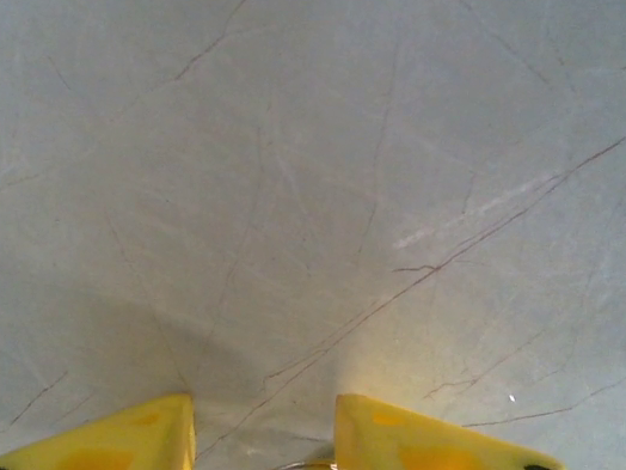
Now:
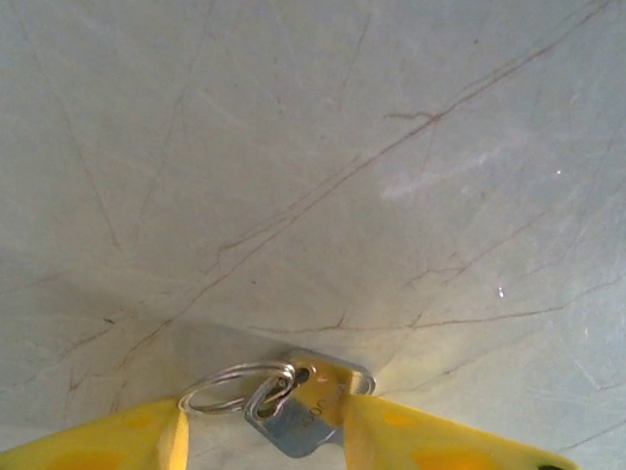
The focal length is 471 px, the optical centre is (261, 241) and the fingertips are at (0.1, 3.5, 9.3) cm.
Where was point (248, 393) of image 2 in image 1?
out of view
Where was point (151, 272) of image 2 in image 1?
[209, 398]
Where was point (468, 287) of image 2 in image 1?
[482, 396]
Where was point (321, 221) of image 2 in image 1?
[348, 352]
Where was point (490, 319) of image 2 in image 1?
[505, 421]
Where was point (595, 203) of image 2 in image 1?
[586, 322]
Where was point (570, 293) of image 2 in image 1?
[577, 395]
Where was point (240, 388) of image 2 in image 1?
out of view
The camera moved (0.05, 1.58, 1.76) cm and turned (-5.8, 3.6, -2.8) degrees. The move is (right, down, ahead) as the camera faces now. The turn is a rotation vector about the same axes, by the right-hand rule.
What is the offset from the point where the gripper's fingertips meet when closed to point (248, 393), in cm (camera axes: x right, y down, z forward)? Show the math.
Same point in image 1: out of view, so can't triangulate
Depth ≈ 9.2 cm
Right of the camera = (x - centre x) * depth / focal length = (248 - 261) * 9.2 / 471 = -0.3 cm
Down from the camera = (y - centre y) * depth / focal length = (393 - 241) * 9.2 / 471 = 3.0 cm
From the fingertips = (right, down, depth) - fingertips = (-0.3, 3.0, 9.2) - (0.1, 3.5, 9.3) = (-0.4, -0.5, -0.1) cm
Between the fingers? yes
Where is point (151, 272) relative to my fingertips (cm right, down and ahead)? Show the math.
Same point in image 1: (209, 398)
Lens distortion: small
With the camera's turn undone = (209, 398) rotated by (5.8, -3.6, 2.8) degrees = (174, 344)
Disparity in y = 344 - 272 = 72 px
Pixels from centre = 344 - 241 = 103 px
Depth = (focal length * move down - pixels from centre * move ahead) / disparity = (471 * 1.58 - 103 * 1.76) / 72 = (744.18 - 181.28) / 72 = 562.9 / 72 = 7.8 cm
Right of the camera = (x - centre x) * depth / focal length = (151 - 261) * 7.8 / 471 = -1.8 cm
Down from the camera = (y - centre y) * depth / focal length = (272 - 241) * 7.8 / 471 = 0.5 cm
From the fingertips = (right, down, depth) - fingertips = (-1.8, 0.5, 7.8) - (0.1, 3.5, 9.3) = (-1.9, -3.0, -1.5) cm
Between the fingers? no
